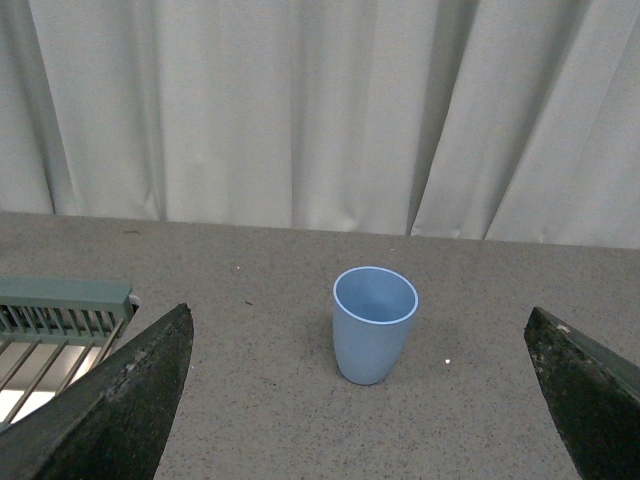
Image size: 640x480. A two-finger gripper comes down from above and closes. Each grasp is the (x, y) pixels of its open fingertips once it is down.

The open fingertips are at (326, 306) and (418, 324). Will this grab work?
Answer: Yes

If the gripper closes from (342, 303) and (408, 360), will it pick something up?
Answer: No

